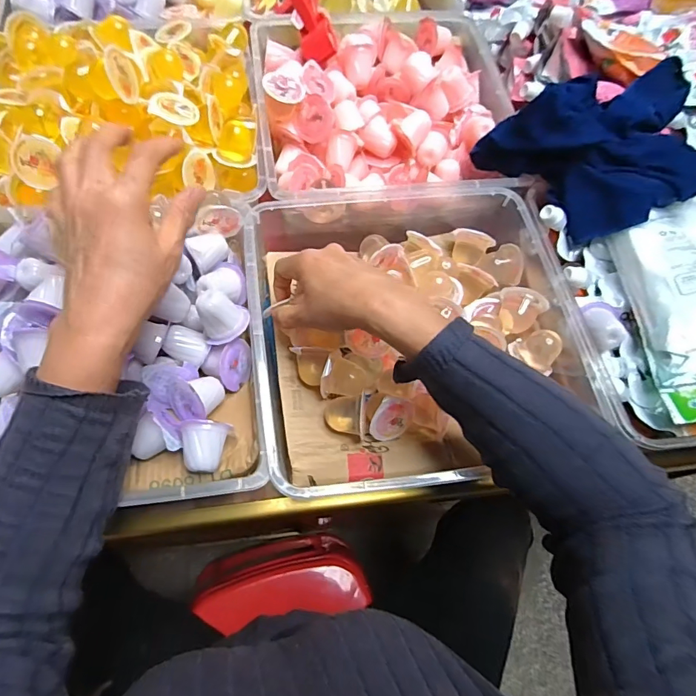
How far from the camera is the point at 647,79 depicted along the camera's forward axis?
0.505 meters

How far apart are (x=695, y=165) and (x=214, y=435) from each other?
1.831 feet

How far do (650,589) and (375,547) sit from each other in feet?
2.924

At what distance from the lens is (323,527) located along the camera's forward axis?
3.490 feet

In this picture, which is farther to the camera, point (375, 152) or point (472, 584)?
point (472, 584)

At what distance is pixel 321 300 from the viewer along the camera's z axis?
0.364 metres

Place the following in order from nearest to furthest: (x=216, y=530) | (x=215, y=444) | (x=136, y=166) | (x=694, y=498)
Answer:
1. (x=136, y=166)
2. (x=215, y=444)
3. (x=216, y=530)
4. (x=694, y=498)

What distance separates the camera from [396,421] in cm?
42.6

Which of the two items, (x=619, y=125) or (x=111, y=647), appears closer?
(x=619, y=125)

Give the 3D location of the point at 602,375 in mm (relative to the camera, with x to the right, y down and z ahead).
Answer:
(223, 27, 409)

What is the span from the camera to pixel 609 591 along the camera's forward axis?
0.260 meters

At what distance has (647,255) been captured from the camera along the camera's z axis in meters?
0.451

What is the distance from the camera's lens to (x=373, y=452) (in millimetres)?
422

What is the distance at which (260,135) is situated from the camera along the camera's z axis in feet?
1.651

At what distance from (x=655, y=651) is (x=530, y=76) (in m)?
0.596

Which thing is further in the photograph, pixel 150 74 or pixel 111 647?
pixel 111 647

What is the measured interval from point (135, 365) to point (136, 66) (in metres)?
0.325

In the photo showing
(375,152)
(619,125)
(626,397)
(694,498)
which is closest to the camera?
(626,397)

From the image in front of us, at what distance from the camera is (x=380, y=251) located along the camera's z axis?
0.493 metres

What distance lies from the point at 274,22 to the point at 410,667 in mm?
716

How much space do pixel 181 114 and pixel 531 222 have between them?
38.2 centimetres

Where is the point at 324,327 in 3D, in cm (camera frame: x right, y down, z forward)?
(-2.1, -1.6, 37.2)

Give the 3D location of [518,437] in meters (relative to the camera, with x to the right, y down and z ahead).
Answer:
(0.118, 0.065, 0.317)
